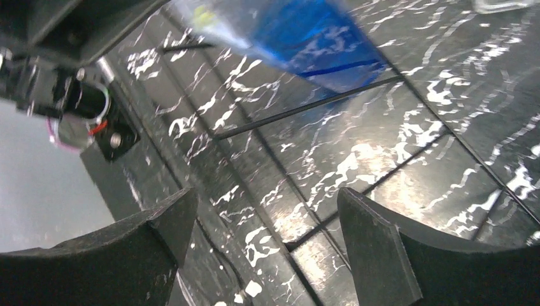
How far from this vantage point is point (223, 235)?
15.43 inches

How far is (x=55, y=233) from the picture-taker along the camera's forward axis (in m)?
0.464

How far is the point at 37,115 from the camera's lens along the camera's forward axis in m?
0.353

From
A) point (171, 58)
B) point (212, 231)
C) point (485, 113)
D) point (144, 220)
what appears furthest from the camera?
point (171, 58)

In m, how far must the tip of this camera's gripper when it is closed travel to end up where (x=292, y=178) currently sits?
0.223

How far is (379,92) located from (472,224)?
18.7 centimetres

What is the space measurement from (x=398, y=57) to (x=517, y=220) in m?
0.230

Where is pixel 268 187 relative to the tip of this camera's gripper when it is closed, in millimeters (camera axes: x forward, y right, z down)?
(228, -1, 24)

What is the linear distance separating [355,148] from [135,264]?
31.3 cm

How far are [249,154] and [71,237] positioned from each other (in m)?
0.337

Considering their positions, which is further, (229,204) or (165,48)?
(165,48)

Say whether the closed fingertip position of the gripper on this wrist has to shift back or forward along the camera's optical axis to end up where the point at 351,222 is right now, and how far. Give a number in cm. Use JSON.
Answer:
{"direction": "back", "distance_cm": 2.6}

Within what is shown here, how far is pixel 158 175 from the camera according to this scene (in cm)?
42.8

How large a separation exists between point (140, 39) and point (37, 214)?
1.163ft

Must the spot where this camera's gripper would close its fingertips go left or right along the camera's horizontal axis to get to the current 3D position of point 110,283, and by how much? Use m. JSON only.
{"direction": "left", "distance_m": 0.038}

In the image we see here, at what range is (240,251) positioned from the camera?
0.380 metres

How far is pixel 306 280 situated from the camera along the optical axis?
349 mm

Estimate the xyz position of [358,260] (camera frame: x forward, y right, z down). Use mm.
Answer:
(113, 36, 43)

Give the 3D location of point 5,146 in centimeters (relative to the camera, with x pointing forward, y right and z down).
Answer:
(52.4, -50.8, -1.8)

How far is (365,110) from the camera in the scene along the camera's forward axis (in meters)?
0.355

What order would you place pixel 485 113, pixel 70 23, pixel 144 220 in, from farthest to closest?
1. pixel 485 113
2. pixel 70 23
3. pixel 144 220

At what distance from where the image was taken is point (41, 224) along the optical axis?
1.559 ft

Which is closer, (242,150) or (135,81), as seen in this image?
(242,150)

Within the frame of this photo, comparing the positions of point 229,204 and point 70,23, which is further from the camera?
point 229,204

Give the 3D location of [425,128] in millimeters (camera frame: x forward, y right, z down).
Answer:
(333, 189, -33)

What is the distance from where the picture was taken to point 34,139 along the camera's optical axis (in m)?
0.506

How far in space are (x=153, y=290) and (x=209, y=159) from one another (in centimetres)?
32.0
